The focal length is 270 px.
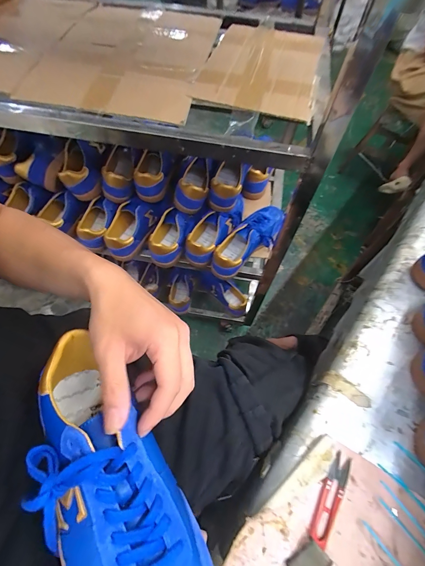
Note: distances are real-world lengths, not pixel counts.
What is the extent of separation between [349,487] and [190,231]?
0.59 meters

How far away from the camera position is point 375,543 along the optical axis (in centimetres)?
30.4

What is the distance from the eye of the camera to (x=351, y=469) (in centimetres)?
33.7

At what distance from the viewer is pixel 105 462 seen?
0.20m

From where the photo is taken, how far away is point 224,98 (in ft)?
1.50

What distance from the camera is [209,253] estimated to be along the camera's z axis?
67.7 cm

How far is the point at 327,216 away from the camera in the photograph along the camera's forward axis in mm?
1514

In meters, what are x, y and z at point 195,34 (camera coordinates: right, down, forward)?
(-0.040, -0.575, 0.625)

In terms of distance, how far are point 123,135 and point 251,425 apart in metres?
0.48

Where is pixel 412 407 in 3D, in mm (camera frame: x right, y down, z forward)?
(279, 174, 378)

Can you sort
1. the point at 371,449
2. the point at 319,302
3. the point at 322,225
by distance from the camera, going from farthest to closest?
1. the point at 322,225
2. the point at 319,302
3. the point at 371,449

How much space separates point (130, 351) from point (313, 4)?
2167 millimetres

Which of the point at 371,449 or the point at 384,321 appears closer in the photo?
the point at 371,449

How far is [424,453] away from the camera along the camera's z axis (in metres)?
0.35

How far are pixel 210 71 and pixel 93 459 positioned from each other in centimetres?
62.4

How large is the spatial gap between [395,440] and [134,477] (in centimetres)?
34.4

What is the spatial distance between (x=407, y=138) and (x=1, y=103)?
6.552ft

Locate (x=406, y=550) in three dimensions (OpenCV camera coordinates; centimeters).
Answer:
(21.8, 30.1, 30.3)

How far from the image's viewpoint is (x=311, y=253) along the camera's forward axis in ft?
4.59

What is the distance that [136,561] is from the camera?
0.598ft

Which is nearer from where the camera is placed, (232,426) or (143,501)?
(143,501)

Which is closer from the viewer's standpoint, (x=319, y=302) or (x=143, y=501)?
(x=143, y=501)

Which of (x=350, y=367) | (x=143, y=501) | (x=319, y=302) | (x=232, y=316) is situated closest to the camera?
(x=143, y=501)
